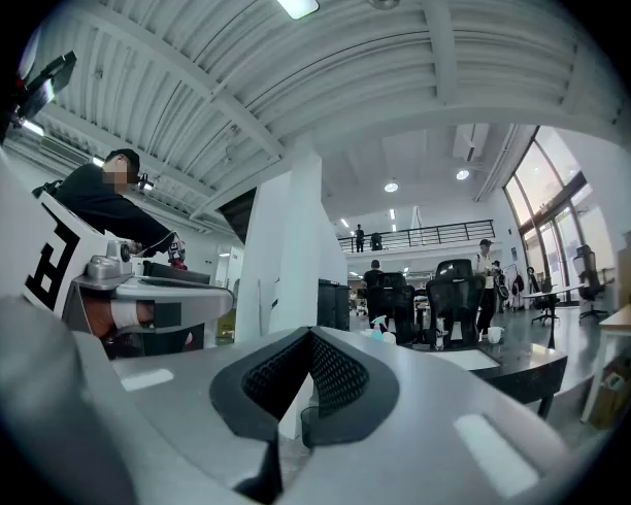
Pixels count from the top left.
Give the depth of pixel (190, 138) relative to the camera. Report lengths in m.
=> About 1.42 m.
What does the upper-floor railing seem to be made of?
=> It seems to be made of dark metal.
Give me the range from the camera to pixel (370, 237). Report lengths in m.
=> About 6.84 m.
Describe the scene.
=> A wide fisheye view shows a bright, white indoor workspace with a high ribbed ceiling, a pillar and tall windows on the right. A person in dark clothes and a cap leans over some equipment on the left, while desks, black office chairs and other people are farther back. Gripper jaws with dark textured inner surfaces are in the foreground.
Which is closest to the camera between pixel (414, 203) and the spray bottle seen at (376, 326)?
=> The spray bottle seen at (376, 326).
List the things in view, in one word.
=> Chairs
